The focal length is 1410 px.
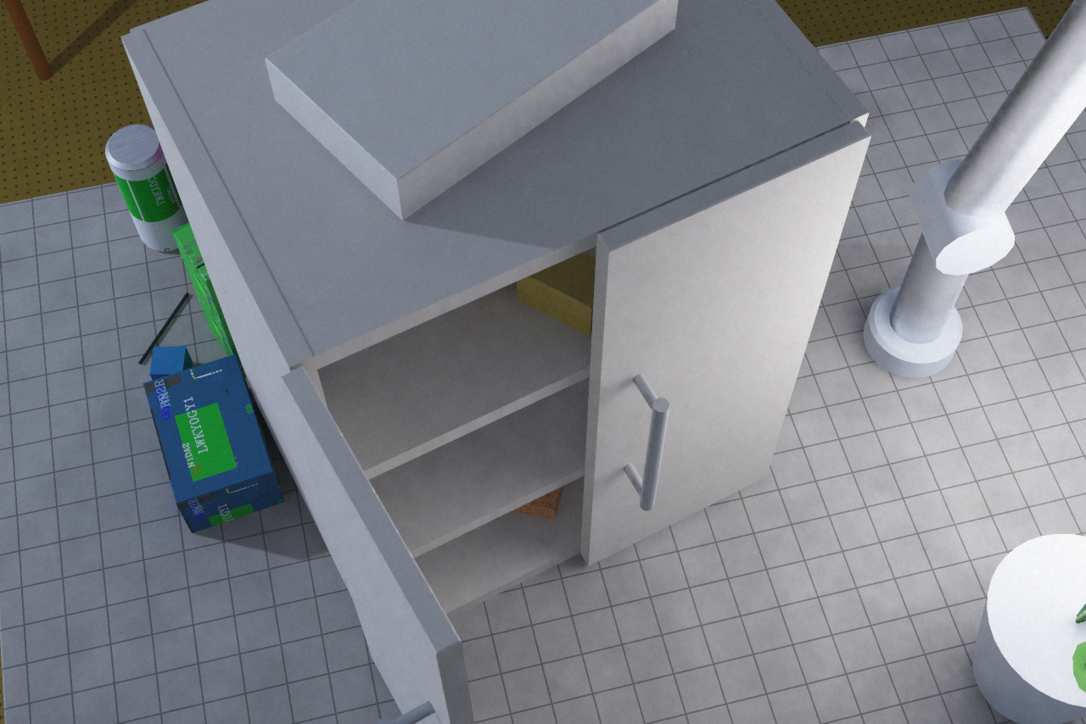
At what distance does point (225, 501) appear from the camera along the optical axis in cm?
119.2

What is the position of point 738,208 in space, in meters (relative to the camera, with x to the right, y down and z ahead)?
(0.115, -0.090, 0.830)

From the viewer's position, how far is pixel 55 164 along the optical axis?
257.6 cm

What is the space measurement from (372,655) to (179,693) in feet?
0.525

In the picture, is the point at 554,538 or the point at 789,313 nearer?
the point at 789,313

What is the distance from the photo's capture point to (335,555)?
1.142 metres

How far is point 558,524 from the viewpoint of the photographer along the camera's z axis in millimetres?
1206

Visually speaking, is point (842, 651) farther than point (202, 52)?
Yes

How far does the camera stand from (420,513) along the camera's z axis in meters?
1.046

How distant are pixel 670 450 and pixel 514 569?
7.58 inches

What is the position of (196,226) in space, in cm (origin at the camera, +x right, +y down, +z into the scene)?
(-24.2, -9.5, 98.9)

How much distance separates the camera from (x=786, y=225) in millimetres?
877

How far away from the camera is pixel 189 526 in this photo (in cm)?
120.5

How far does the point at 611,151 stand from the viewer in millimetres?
832

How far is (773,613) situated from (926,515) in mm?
166

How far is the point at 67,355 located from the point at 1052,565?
2.870ft

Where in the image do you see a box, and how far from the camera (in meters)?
(212,443), 1.193 meters

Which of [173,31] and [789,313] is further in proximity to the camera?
[789,313]

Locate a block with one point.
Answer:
(169, 360)
